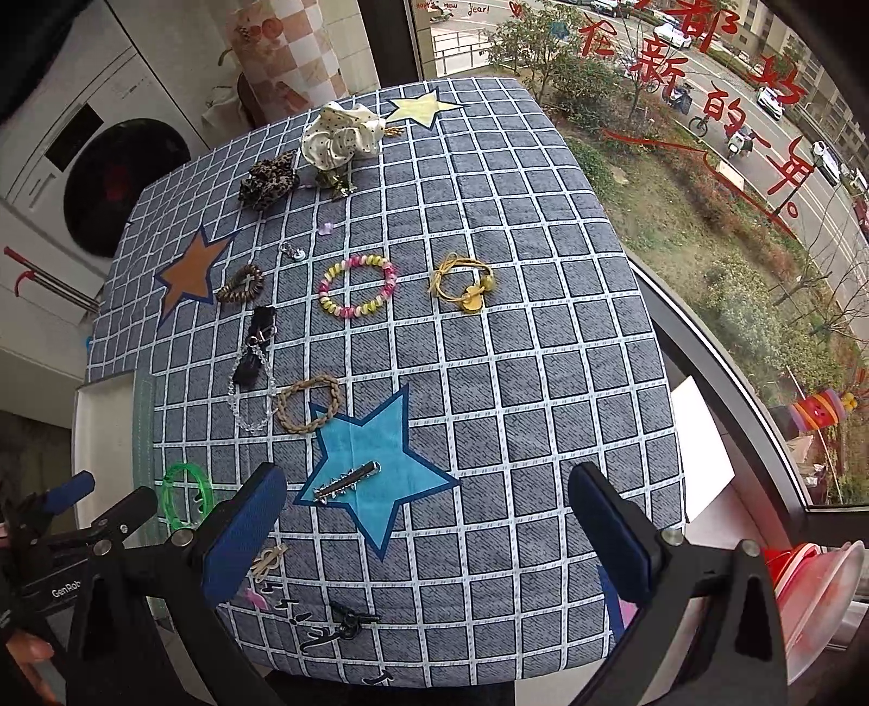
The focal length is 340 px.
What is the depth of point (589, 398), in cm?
25.0
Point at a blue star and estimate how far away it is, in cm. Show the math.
Position in the image: (348, 442)
Edges: (328, 422), (407, 502)
Size in pixels = √((407 - 328)² + (502 - 422)²) = 112 px
Real size ≈ 9.2 cm
Depth = focal length × real size / size in pixels = 340 × 9.2 / 112 = 27.9 cm
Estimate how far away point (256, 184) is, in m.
0.323
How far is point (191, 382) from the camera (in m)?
0.301
